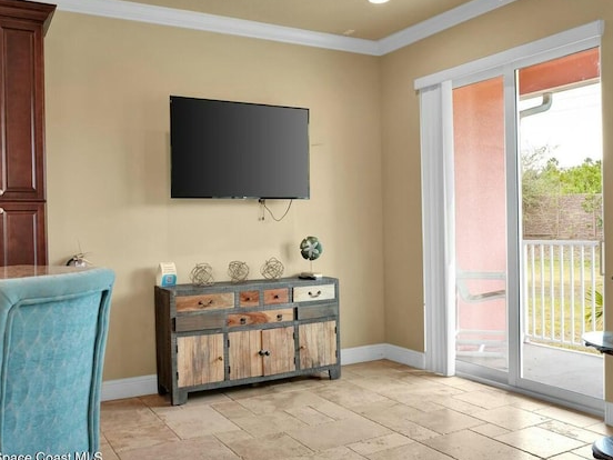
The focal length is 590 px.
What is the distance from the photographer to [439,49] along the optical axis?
4715 mm

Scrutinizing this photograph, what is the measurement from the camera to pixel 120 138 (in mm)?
4217

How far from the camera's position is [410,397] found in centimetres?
414

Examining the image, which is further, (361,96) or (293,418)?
(361,96)

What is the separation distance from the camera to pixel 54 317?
1.55m

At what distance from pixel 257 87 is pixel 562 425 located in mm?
3247

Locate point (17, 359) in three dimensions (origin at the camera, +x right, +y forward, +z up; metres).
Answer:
(-0.74, 1.50, -0.33)

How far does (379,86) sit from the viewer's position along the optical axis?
212 inches

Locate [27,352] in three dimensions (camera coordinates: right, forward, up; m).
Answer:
(-0.72, 1.52, -0.32)

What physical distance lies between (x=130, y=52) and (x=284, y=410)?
2729mm

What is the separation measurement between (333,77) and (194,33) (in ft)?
4.17

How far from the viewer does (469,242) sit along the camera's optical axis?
15.1ft

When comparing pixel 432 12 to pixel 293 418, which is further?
pixel 432 12

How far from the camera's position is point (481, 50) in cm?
435

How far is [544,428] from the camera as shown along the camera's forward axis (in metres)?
3.45

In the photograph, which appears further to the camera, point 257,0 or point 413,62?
point 413,62

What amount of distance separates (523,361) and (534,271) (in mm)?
640

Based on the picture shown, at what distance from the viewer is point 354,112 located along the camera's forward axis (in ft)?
17.2

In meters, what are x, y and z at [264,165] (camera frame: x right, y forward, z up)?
(-0.32, 4.59, 0.50)

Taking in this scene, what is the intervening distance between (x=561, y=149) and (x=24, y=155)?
337 cm

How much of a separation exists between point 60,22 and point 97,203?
1.25m
